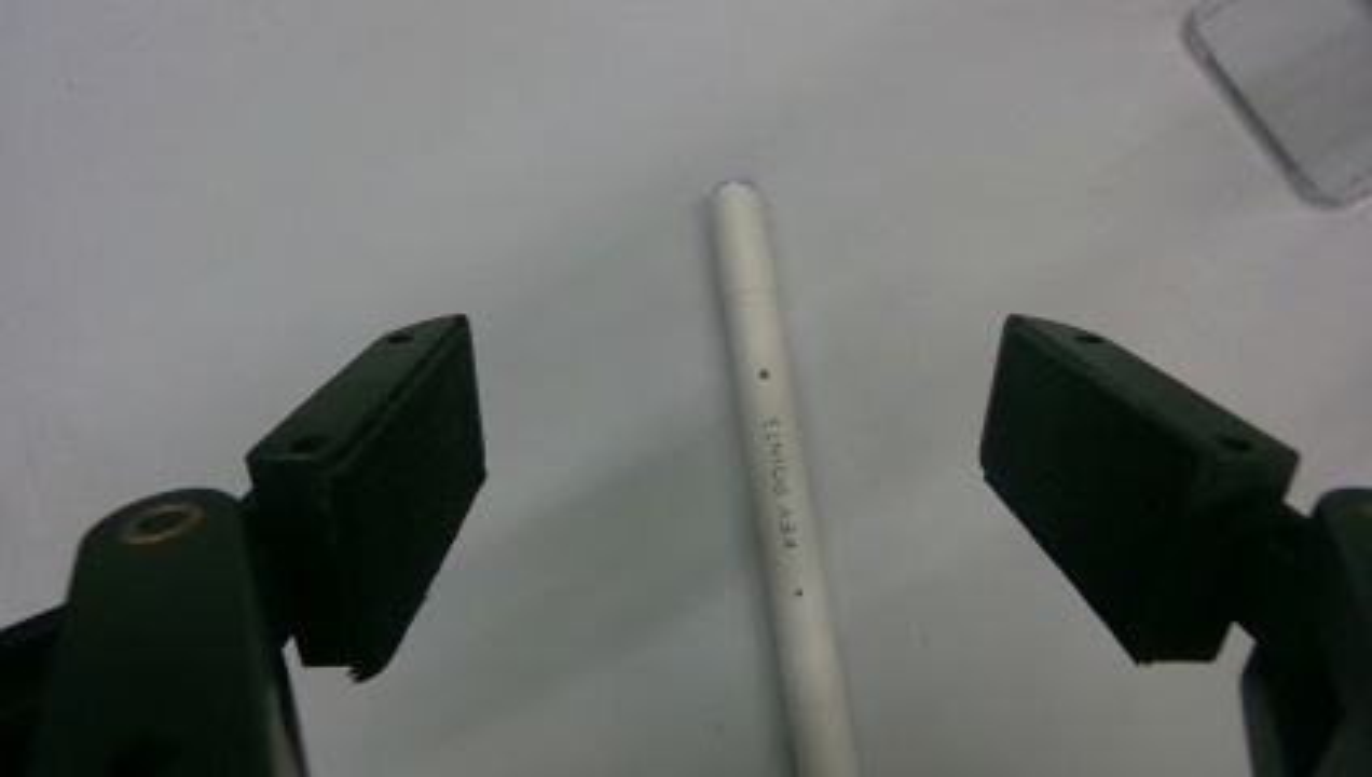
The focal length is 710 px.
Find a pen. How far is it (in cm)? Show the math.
Position in the image: (778, 487)
Edge pixels: (753, 485), (807, 476)
Size in pixels = sqrt((807 - 753)**2 + (485 - 476)**2) = 55 px
Real size ~ 1.2 cm
Distance from the camera = focal length * real size / size in pixels = 710 * 1.2 / 55 = 15.5 cm
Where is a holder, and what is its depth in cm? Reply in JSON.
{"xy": [1295, 82], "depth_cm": 17.3}
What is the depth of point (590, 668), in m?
0.163
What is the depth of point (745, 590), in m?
0.163
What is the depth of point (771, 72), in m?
0.183
